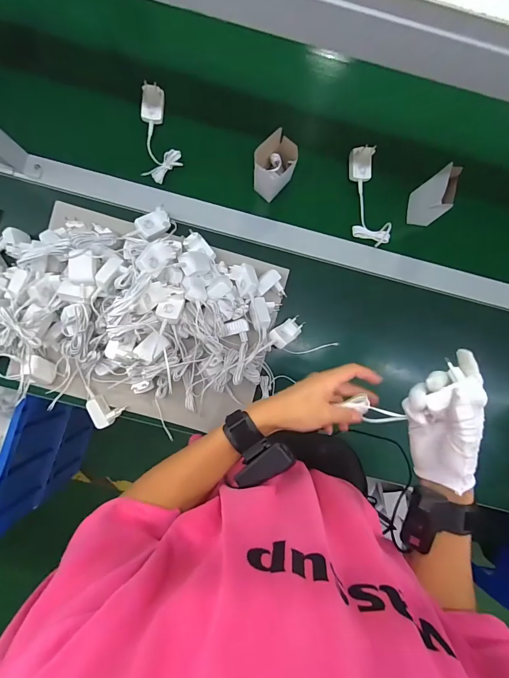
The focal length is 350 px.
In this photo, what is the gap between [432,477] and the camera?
1.351 feet

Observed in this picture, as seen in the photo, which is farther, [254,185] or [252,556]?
[254,185]

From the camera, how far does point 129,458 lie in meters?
1.56

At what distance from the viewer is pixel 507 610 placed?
103.7cm

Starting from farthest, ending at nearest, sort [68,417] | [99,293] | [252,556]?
[68,417] > [99,293] > [252,556]

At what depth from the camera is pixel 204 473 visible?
0.40 m

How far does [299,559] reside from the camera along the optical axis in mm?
283

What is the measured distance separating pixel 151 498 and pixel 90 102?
86.9 centimetres

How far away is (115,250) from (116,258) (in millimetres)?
46

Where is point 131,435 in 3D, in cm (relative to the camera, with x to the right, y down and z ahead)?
(-55.1, 43.4, 156.4)

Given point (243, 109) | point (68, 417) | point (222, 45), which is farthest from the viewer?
point (68, 417)

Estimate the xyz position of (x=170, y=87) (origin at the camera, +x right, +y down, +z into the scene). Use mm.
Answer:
(-203, -609, 844)

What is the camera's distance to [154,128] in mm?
702

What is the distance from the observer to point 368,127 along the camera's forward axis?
796 mm

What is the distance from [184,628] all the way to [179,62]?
1.03m

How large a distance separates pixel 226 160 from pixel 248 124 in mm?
328

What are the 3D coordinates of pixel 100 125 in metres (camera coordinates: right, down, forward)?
(-0.364, -0.504, 0.823)

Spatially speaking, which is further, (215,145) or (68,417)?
(68,417)

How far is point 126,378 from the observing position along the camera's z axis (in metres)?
0.65

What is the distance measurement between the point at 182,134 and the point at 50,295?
390mm

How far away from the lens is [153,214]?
0.66 metres

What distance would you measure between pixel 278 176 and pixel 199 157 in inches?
6.21

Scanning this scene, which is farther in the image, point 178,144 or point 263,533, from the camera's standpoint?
point 178,144
